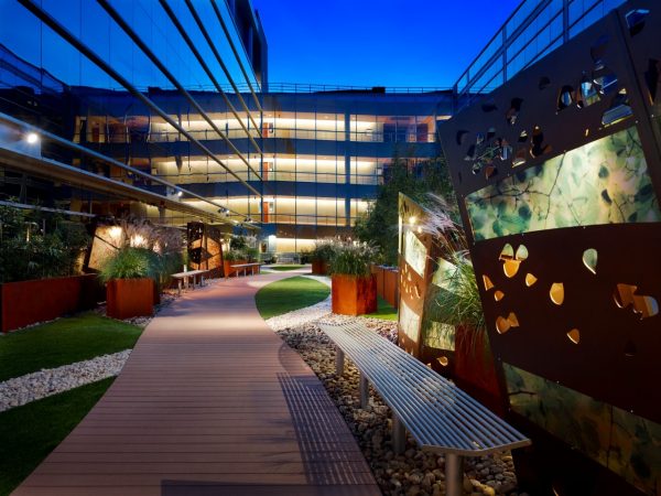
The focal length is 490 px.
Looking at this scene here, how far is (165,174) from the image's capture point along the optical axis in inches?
819

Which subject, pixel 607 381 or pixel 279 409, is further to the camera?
pixel 279 409

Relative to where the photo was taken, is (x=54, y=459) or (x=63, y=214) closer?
(x=54, y=459)

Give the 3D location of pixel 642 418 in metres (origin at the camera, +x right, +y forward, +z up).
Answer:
(1.34, 2.10, -0.73)

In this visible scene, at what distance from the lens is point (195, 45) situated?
20344mm

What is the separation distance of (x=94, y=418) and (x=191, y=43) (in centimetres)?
1750

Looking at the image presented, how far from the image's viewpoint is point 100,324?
30.2ft

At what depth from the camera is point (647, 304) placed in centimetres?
227

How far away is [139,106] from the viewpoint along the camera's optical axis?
17266mm

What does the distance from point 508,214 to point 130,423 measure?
3402 millimetres

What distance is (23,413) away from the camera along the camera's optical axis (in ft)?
14.1

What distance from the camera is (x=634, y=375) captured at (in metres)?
2.05

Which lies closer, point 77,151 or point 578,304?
point 578,304

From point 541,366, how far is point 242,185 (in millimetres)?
39867

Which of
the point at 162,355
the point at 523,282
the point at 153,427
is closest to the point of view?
the point at 523,282

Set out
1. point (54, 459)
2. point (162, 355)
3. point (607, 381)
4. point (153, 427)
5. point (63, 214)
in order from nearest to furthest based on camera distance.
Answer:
point (607, 381) → point (54, 459) → point (153, 427) → point (162, 355) → point (63, 214)

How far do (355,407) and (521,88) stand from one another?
311 cm

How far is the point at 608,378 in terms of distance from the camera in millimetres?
2195

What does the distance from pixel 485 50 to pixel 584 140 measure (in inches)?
433

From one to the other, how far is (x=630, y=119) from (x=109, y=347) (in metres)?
7.16

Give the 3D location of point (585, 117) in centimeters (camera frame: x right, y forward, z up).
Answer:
(114, 219, 58)

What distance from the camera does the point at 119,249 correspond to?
37.4ft

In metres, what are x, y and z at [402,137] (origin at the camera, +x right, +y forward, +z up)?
(6.55, 44.50, 10.05)
